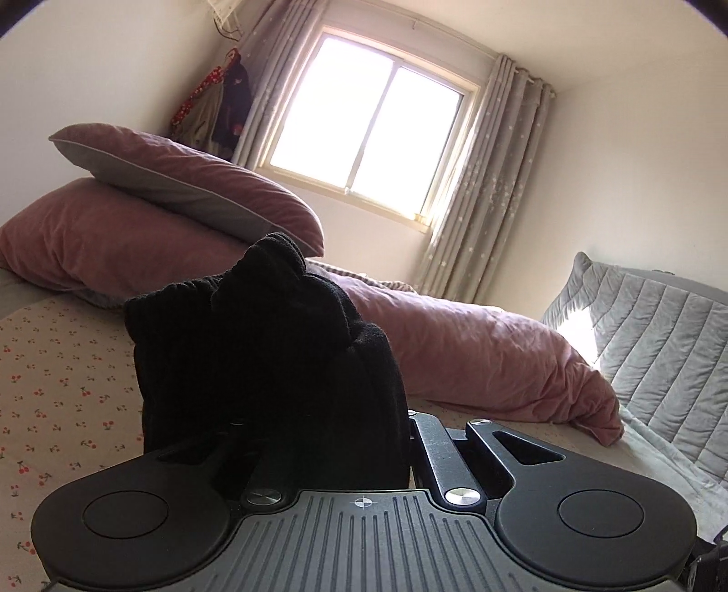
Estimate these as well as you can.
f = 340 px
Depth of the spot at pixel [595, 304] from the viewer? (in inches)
56
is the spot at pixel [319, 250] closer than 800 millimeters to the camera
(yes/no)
yes
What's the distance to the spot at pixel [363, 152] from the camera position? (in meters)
2.32
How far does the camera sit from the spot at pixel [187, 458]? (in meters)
0.07
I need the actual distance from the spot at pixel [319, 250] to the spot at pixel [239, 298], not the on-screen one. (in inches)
21
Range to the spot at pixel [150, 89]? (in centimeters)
138
